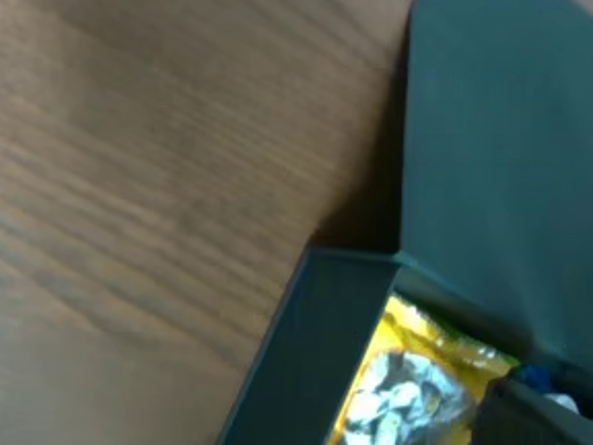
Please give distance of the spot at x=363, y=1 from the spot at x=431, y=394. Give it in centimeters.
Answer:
22.9 cm.
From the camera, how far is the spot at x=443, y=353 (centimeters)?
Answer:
40.0 cm.
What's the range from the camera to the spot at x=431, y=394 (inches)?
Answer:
15.2 in.
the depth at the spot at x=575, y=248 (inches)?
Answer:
16.7 in.
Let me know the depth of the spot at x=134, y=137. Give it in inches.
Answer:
13.5 in.
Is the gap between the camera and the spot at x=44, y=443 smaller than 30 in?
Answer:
Yes.
